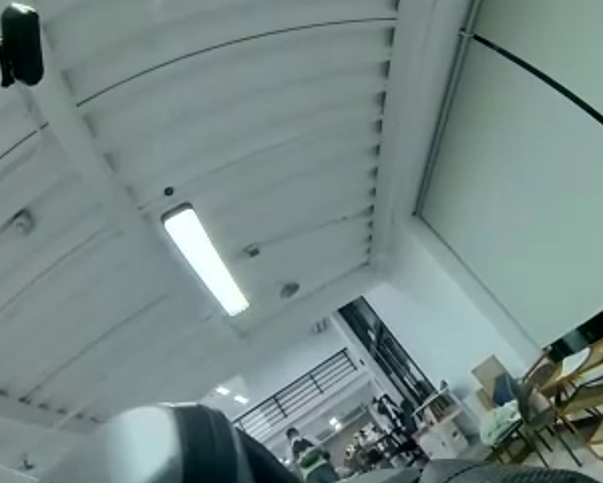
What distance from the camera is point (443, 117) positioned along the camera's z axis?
211.2 cm

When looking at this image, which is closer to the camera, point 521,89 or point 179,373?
point 521,89

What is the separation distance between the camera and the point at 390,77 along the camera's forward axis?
2090 mm

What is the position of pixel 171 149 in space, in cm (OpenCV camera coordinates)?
(-75.0, -52.6, 185.9)

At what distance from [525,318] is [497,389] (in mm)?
758

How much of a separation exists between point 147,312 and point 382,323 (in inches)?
124.74

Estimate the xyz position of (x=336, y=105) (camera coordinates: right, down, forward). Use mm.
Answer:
(198, -942, 2152)

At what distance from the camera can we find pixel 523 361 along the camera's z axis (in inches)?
73.67

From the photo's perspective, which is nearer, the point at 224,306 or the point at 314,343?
the point at 224,306

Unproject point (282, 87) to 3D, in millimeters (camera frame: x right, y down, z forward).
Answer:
(-153, -919, 1905)

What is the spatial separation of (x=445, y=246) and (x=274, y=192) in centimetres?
157.5

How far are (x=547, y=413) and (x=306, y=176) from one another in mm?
2614

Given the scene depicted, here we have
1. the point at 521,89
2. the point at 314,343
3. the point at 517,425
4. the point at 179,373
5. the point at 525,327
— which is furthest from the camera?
the point at 314,343

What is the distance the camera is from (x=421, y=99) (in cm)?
198.6

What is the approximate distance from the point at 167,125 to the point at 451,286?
241.4 centimetres

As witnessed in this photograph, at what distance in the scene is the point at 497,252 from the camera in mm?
2041

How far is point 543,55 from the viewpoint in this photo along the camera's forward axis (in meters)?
1.214

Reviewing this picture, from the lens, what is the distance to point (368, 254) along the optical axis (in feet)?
12.190

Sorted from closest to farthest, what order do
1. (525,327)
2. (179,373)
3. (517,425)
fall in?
(517,425) → (525,327) → (179,373)

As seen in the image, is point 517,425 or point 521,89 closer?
point 521,89

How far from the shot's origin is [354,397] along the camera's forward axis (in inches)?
164.62

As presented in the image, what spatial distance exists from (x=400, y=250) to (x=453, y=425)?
2.155 meters

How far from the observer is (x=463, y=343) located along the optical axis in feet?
8.728
